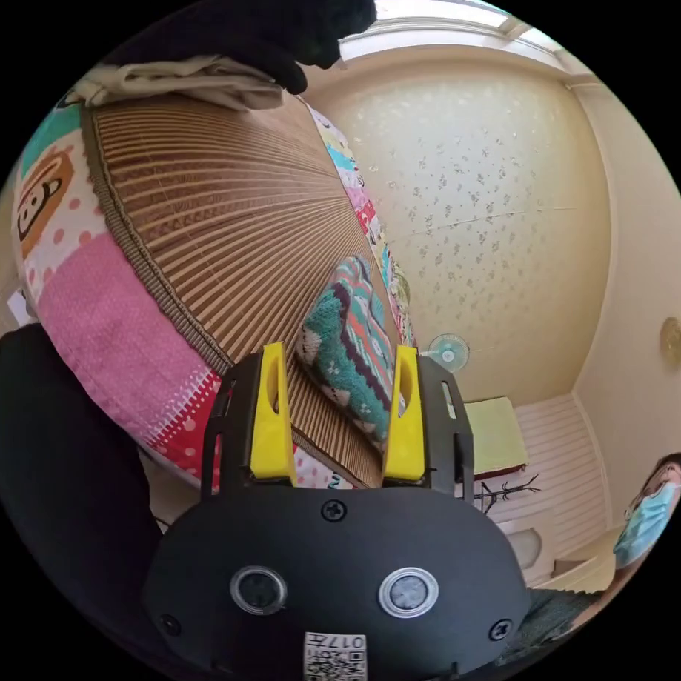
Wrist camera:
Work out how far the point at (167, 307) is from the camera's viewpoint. 12.2 cm.
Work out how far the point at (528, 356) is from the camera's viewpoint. 202.6 cm.
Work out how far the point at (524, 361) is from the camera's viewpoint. 208.4 cm.
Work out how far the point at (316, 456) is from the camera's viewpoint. 23.3 cm.
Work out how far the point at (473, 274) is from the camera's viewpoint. 169.7 cm.
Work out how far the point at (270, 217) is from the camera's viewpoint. 26.4 cm.
